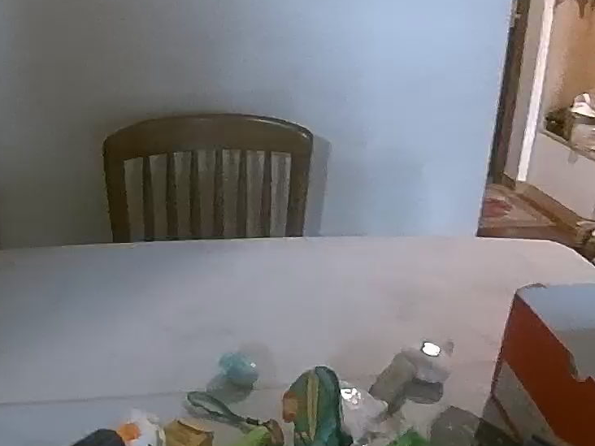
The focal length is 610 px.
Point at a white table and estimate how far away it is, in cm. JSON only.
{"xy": [15, 326], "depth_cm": 56.8}
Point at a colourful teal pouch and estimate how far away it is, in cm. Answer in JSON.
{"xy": [318, 420], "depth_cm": 42.4}
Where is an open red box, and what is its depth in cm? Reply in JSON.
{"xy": [578, 416], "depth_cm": 40.1}
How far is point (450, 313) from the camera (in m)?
0.661
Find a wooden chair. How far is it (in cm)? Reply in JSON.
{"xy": [208, 181], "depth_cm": 131.8}
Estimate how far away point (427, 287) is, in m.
0.712
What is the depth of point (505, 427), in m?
0.502
